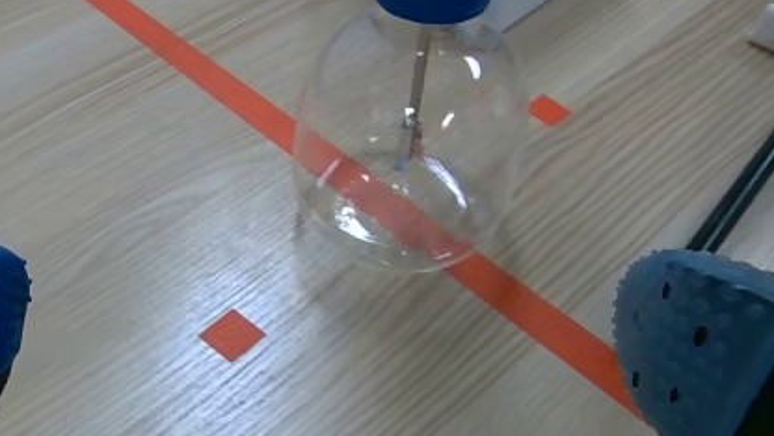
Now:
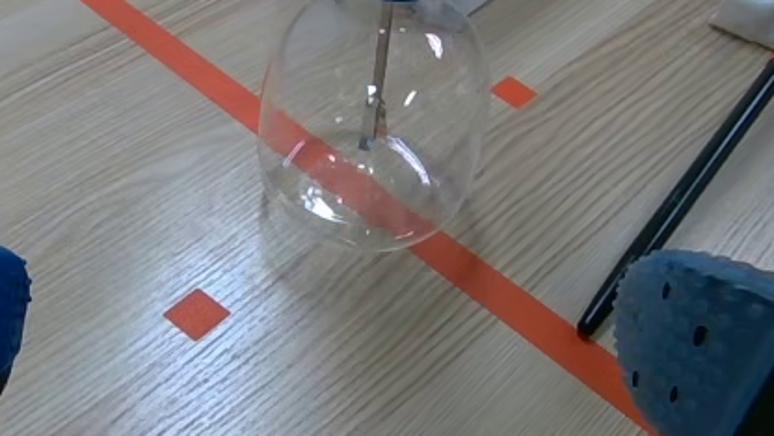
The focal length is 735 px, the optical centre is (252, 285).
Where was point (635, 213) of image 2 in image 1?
[675, 233]
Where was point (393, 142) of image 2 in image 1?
[429, 162]
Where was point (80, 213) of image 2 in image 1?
[115, 233]
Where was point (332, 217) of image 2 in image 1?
[366, 237]
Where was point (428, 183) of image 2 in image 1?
[464, 203]
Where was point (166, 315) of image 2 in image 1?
[201, 336]
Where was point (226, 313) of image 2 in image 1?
[261, 335]
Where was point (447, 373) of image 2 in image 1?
[485, 396]
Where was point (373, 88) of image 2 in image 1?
[410, 109]
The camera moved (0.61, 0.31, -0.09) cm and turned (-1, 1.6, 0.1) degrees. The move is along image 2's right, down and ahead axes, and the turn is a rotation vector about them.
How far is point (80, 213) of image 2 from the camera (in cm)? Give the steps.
Same point in image 1: (115, 233)
Lens distortion: small
With the camera's turn undone = (115, 233) rotated by (1, -1.6, -0.1) degrees = (93, 220)
Disparity in x = 93 - 80 = 13 px
Pixels from centre = 93 - 252 = -159 px
Depth = (focal length * move right - pixels from centre * move ahead) / disparity = (735 * 0.61 - (-159) * (-0.09)) / 13 = (448.35 - 14.31) / 13 = 434.04 / 13 = 33.4 cm
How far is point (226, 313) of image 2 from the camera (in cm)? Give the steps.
Same point in image 1: (261, 335)
Lens distortion: small
With the camera's turn undone = (261, 335) rotated by (1, -1.6, -0.1) degrees = (241, 322)
Disparity in x = 241 - 226 = 15 px
Pixels from centre = 241 - 252 = -11 px
Depth = (focal length * move right - pixels from centre * move ahead) / disparity = (735 * 0.61 - (-11) * (-0.09)) / 15 = (448.35 - 0.99) / 15 = 447.36 / 15 = 29.8 cm
